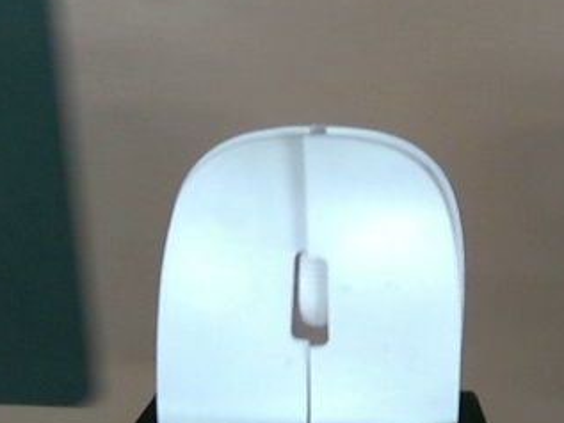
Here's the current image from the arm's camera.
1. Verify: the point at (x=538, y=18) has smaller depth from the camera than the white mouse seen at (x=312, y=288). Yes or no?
no
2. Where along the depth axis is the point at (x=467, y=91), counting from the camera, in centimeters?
The camera is 26.8 centimeters from the point at (x=467, y=91).
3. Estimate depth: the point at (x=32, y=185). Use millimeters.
311 millimeters, roughly.
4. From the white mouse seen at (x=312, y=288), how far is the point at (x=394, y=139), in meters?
My estimate is 0.032 meters.
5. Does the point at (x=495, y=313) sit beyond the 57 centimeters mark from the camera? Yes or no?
no
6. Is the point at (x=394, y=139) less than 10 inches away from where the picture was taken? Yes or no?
yes
